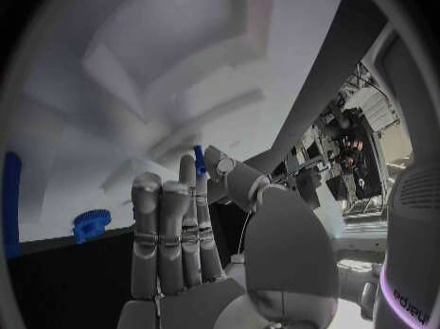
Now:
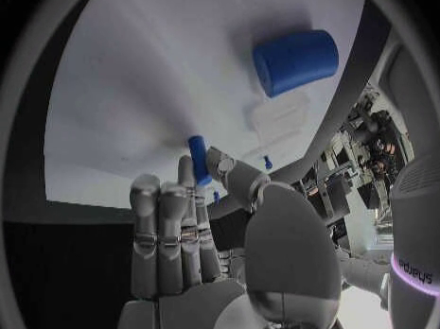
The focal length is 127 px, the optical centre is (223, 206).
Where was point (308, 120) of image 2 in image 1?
[278, 74]
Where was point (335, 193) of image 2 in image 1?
[305, 186]
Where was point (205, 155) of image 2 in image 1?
moved
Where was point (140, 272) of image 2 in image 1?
on the gripper
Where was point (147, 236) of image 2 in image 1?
on the gripper
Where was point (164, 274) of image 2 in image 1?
on the gripper
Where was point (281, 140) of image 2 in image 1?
[224, 114]
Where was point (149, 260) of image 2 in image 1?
on the gripper
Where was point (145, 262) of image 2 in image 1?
on the gripper
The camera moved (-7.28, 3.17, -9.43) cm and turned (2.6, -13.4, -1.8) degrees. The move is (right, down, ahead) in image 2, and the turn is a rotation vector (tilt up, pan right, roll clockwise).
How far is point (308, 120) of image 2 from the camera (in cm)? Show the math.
Same point in image 1: (278, 74)
Lens distortion: too large to triangulate
Depth ≈ 16.0 cm
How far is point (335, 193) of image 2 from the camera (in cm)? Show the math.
Same point in image 1: (305, 186)
Lens distortion: too large to triangulate
Depth ≈ 106.0 cm
